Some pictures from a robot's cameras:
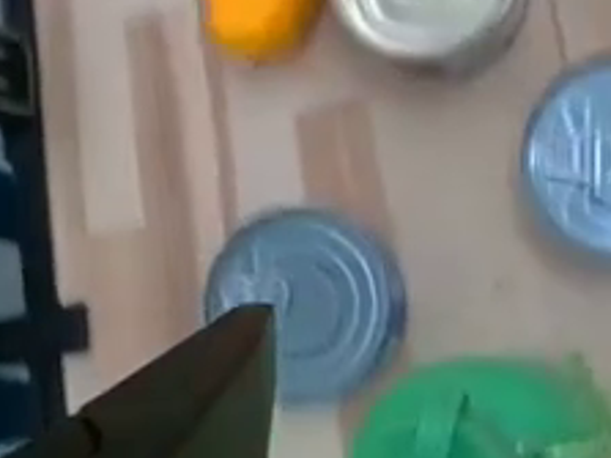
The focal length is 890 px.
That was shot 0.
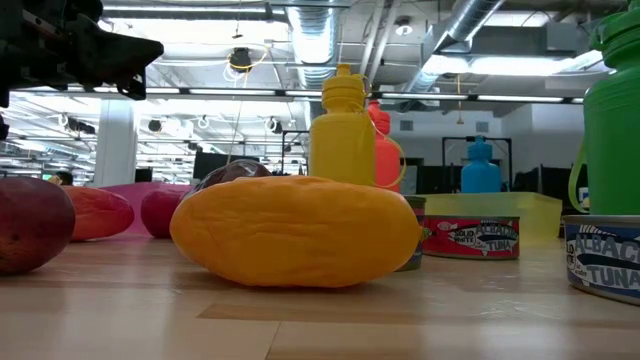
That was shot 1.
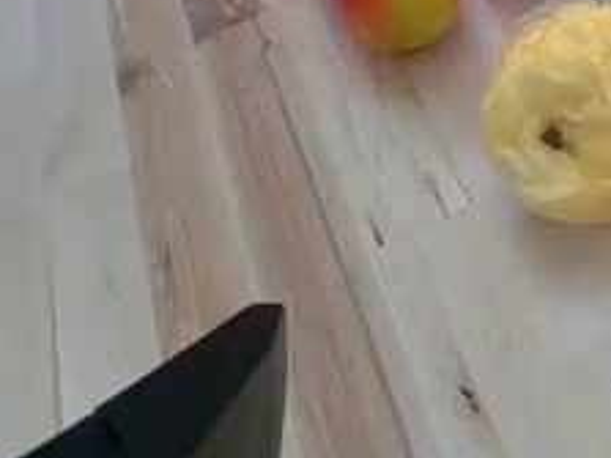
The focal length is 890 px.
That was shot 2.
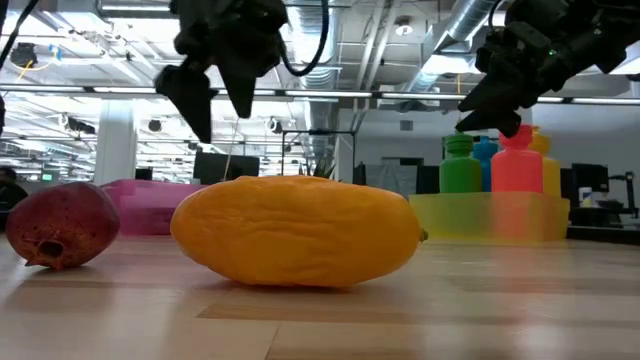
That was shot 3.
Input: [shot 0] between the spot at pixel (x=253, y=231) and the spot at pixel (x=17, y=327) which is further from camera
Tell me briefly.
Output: The spot at pixel (x=17, y=327), it's more distant.
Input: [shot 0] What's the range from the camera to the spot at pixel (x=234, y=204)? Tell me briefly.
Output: Depth: 44.8 centimetres.
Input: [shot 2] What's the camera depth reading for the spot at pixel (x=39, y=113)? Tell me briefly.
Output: 46.1 centimetres or so.
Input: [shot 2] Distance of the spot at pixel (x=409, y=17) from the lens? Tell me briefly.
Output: It's about 34.7 centimetres away.
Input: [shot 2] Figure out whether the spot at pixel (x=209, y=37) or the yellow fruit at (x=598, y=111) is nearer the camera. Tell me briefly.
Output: The yellow fruit at (x=598, y=111), it seems.
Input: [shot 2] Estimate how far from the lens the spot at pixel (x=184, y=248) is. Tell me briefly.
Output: Approximately 37.0 centimetres.
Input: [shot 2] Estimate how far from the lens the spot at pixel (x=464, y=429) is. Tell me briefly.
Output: About 28.0 centimetres.
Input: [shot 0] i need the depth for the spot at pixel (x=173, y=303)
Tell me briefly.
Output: Depth: 45.3 centimetres.
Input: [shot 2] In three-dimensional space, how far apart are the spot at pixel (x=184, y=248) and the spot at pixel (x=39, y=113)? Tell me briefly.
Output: Roughly 14.1 centimetres in a straight line.
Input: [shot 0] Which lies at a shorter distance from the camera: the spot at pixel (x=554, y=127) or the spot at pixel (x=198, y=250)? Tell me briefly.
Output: The spot at pixel (x=554, y=127), by the look of it.
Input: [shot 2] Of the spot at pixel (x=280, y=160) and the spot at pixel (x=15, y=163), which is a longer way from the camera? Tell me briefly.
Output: The spot at pixel (x=15, y=163).
